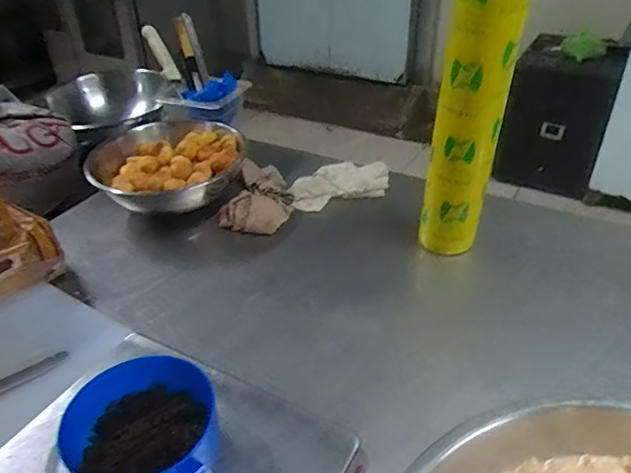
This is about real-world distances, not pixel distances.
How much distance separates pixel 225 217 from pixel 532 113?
71.07 inches

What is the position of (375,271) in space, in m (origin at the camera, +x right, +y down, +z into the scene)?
(0.097, 0.057, 0.851)

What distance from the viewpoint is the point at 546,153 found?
7.626 feet

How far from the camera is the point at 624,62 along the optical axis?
208.4 centimetres

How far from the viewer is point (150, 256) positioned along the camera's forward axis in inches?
34.05

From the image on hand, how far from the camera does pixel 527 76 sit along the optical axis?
2.187 metres

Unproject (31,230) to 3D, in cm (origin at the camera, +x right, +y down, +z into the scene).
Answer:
(-40.3, -0.8, 74.3)

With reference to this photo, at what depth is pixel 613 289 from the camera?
770 millimetres

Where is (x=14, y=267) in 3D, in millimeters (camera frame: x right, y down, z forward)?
(-410, 42, 713)

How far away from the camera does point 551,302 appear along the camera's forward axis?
0.752 metres

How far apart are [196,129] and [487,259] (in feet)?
1.885

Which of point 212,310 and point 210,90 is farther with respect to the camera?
point 210,90

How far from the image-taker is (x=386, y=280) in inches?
32.88

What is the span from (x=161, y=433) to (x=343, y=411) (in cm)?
23.5

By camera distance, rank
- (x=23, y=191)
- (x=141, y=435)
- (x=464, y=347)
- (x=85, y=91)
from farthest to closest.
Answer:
(x=85, y=91) > (x=23, y=191) > (x=464, y=347) > (x=141, y=435)

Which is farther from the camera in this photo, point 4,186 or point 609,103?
point 609,103

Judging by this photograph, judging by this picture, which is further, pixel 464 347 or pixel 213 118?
pixel 213 118

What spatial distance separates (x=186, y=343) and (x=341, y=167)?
463 mm

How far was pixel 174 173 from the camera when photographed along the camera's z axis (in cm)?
91.6

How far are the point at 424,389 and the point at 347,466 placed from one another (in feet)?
0.670

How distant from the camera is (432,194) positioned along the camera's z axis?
31.99 inches

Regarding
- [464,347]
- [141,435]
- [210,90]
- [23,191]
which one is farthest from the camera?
[210,90]

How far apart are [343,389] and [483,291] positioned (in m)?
0.291
